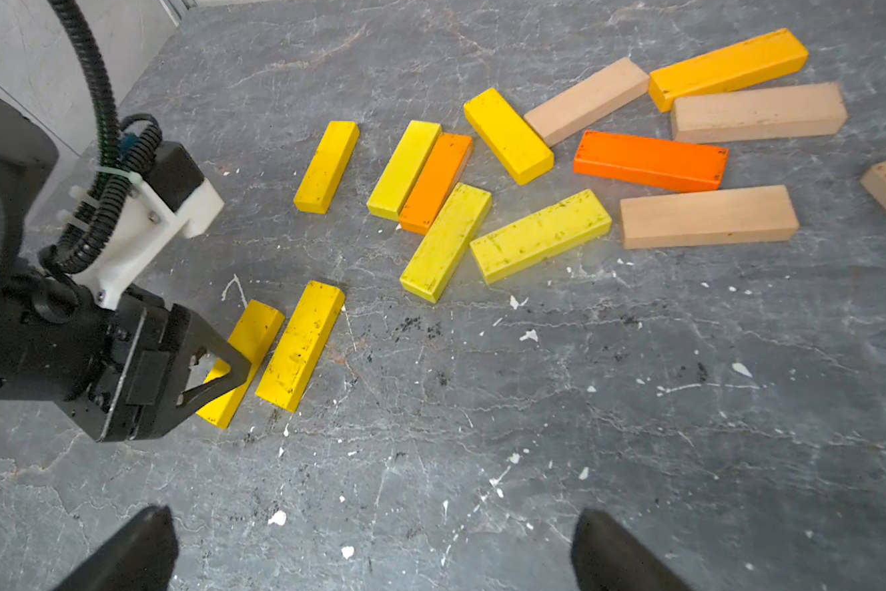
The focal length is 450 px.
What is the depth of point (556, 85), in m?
0.384
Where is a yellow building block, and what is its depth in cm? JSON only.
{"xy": [440, 252], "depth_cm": 32.7}
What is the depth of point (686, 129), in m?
0.310
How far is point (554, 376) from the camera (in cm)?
27.6
